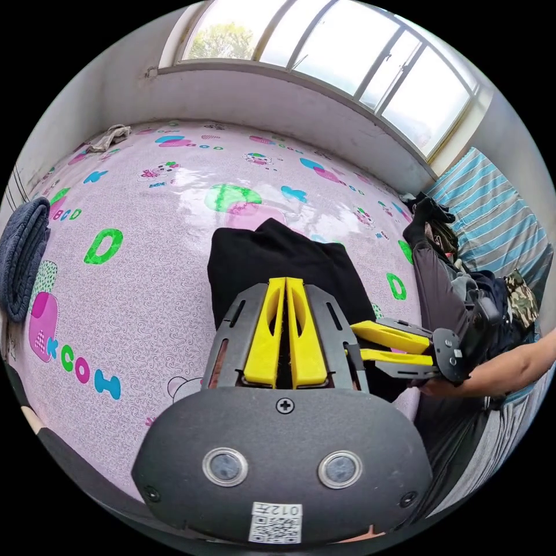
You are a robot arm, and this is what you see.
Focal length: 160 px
Prompt: How far back is the spot at pixel column 237, row 164 relative to the spot at pixel column 174, row 334, as seen by the camera?
Response: around 27.3 cm

Prompt: Is it the case that the spot at pixel column 167, row 157 is closer to the camera than the spot at pixel column 259, row 146?
Response: yes

Prompt: How far is the spot at pixel column 259, row 146 located from the spot at pixel column 174, row 334?
Response: around 85.1 cm

Prompt: How do the spot at pixel column 333, row 207 and the spot at pixel column 164, row 228 compare, which is closer to the camera?
Response: the spot at pixel column 164, row 228

